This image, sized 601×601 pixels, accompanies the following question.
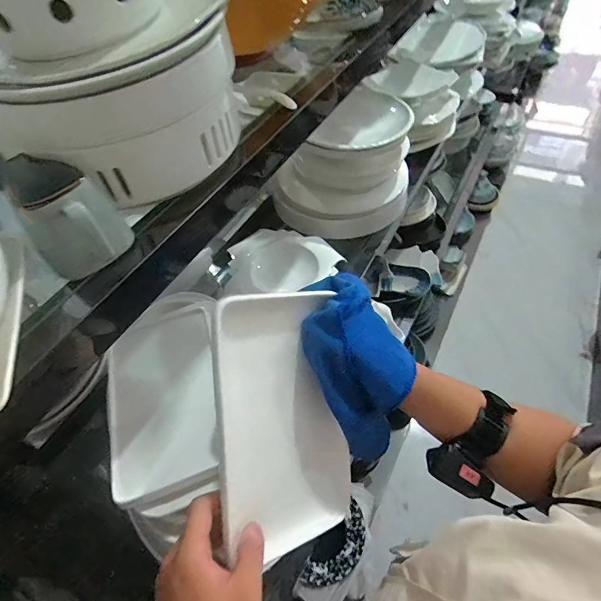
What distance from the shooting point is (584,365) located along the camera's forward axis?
1.732 m

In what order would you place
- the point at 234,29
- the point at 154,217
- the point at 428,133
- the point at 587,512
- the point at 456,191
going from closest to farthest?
the point at 587,512
the point at 154,217
the point at 234,29
the point at 428,133
the point at 456,191

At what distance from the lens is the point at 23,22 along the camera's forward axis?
1.035 feet

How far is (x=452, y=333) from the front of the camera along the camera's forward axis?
211.3cm

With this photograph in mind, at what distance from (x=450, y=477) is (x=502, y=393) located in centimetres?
185.3

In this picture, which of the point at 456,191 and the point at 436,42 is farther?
the point at 456,191

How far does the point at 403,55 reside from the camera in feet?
3.993

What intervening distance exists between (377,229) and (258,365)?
626 mm

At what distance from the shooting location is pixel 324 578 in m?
1.081

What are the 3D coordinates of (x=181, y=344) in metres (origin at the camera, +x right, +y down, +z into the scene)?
(-0.184, 0.068, 0.591)

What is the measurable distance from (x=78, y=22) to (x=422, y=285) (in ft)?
3.301

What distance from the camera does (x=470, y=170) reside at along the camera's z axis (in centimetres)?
207.3

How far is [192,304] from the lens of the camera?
0.660 m

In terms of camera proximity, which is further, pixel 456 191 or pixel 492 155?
pixel 492 155

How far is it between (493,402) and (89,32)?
0.525 meters

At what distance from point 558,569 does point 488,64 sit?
1.874 meters

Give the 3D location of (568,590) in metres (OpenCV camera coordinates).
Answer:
(0.152, 0.164, 0.217)

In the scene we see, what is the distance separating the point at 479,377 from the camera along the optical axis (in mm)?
2055

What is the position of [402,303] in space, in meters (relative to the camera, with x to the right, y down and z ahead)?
(0.310, 0.009, 1.167)

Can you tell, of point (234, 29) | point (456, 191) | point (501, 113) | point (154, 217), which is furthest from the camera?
point (501, 113)

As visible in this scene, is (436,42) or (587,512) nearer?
(587,512)

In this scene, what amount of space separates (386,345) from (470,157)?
1981 mm

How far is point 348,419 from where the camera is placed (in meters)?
0.397
